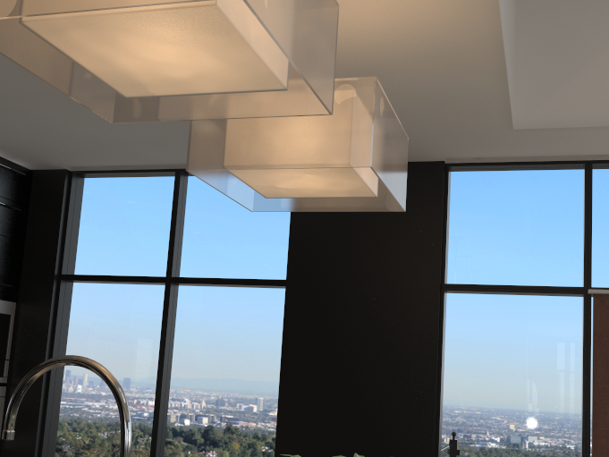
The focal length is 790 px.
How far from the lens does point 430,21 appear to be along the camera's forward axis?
2.80m

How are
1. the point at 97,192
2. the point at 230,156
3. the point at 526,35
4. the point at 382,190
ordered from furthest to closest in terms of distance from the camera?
1. the point at 97,192
2. the point at 526,35
3. the point at 382,190
4. the point at 230,156

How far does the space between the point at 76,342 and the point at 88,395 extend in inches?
14.0

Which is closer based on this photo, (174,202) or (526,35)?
(526,35)

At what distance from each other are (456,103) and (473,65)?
1.39 feet

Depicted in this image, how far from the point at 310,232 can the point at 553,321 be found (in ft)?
4.69

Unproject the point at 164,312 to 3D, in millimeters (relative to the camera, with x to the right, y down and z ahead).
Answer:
(-861, 516, 4819)

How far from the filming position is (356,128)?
2.15 meters

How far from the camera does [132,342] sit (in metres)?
4.90

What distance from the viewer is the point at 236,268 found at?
4.80 meters

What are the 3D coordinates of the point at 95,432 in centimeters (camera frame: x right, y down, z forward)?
(-130, 127, 485)

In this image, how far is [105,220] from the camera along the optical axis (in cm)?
513

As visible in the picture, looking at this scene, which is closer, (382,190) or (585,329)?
(382,190)

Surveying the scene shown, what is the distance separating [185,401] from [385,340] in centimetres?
130

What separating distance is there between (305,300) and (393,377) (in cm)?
67

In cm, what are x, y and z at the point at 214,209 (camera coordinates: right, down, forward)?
(-56, -12, 492)

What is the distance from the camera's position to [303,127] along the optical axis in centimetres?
220

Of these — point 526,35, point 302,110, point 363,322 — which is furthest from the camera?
point 363,322

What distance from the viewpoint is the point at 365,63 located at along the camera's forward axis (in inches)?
125

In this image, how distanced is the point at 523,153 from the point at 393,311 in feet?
3.61

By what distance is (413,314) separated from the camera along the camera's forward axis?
14.2 feet

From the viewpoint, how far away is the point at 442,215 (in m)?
4.39
